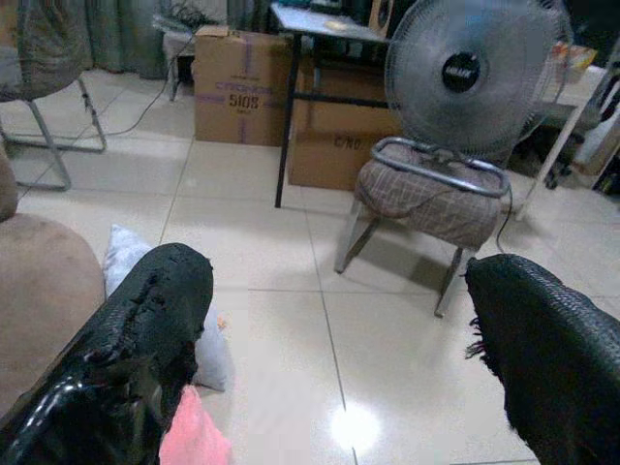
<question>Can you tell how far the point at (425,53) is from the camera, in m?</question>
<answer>1.046 m</answer>
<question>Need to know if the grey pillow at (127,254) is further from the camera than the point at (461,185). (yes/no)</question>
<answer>no</answer>
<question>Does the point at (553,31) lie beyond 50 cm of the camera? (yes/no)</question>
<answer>yes</answer>
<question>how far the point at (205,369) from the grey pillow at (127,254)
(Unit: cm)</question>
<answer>31.8 cm</answer>
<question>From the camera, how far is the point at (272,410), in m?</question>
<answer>0.937 m</answer>
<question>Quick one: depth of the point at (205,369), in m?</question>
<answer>0.907 m</answer>
